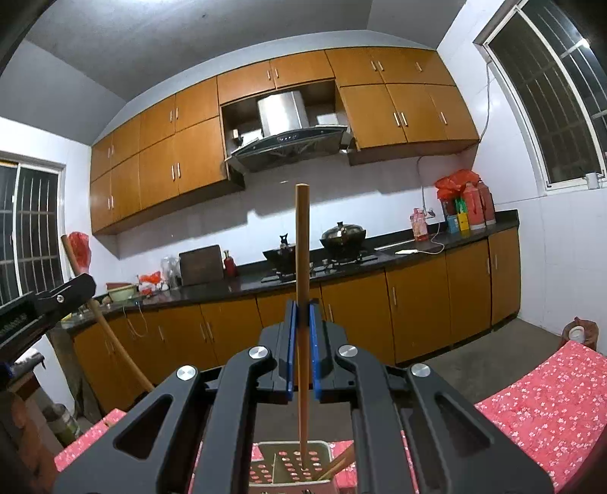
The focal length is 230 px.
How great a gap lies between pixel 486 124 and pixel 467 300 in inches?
54.03

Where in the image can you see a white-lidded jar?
[576, 333]

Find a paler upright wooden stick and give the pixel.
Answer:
[301, 246]

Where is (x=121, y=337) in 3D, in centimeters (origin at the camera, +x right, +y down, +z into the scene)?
(-137.4, 68.4, 127.1)

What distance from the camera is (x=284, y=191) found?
1861 millimetres

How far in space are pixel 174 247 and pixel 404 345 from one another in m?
2.033

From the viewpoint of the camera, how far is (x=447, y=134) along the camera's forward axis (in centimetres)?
139.9

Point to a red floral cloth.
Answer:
[549,390]

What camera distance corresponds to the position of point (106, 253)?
5.942 ft

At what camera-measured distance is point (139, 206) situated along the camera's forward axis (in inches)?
61.58

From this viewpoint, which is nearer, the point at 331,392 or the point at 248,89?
the point at 331,392

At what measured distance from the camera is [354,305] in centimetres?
128.7

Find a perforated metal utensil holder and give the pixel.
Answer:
(280,466)

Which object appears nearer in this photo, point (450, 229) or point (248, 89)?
point (248, 89)

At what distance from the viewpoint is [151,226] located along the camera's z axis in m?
1.956

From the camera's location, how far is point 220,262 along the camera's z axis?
6.115 feet

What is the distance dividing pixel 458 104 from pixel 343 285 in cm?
177.5

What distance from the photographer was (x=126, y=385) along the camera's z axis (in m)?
1.138

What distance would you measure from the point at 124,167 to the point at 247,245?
4.547 feet

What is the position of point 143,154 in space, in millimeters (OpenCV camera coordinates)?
(-1357, -781, 1541)

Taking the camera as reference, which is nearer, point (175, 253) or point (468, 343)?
point (468, 343)
